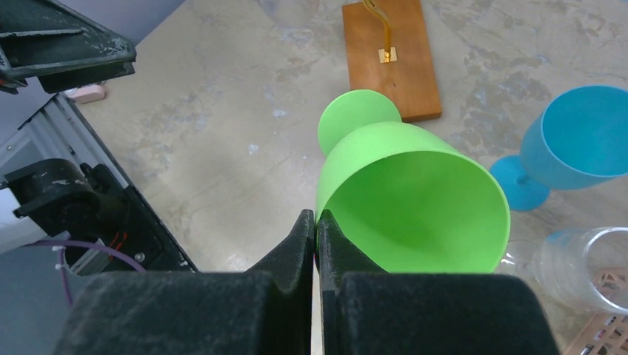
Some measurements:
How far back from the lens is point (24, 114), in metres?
Roughly 0.583 meters.
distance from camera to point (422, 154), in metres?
Roughly 0.164 meters.
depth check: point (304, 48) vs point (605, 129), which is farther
Point (304, 48).
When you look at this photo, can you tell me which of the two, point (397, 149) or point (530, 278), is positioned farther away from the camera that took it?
Point (530, 278).
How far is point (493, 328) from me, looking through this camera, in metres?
Roughly 0.031 meters.
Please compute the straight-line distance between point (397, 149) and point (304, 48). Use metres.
Roughly 0.458 meters.
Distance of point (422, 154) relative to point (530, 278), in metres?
Roughly 0.323 meters.
